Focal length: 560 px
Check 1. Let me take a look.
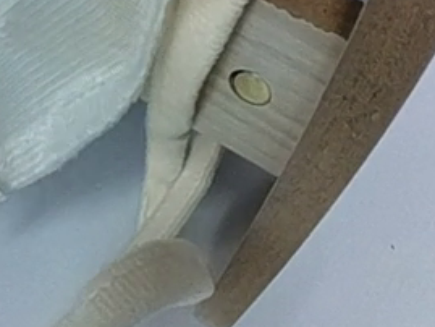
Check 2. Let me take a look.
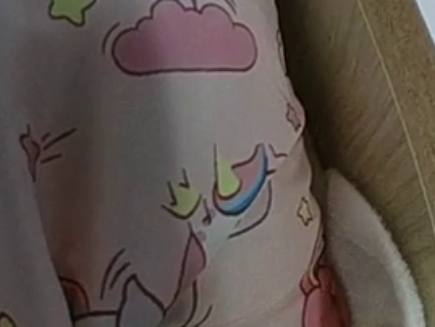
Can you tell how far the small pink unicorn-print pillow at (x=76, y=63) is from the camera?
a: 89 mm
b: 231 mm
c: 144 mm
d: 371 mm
a: 89 mm
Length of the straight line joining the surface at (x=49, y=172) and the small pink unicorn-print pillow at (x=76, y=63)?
19 mm
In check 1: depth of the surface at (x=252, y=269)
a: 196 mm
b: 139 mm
b: 139 mm
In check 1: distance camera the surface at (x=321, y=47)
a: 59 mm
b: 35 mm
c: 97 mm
c: 97 mm
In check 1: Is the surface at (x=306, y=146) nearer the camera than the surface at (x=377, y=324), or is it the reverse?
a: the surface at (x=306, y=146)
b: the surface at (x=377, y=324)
a: the surface at (x=306, y=146)
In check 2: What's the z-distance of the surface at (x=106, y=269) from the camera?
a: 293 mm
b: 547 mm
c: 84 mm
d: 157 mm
c: 84 mm
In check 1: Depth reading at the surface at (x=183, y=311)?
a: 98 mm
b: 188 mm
b: 188 mm
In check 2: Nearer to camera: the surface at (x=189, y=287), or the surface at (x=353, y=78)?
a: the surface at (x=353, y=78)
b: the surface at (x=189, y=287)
b: the surface at (x=189, y=287)
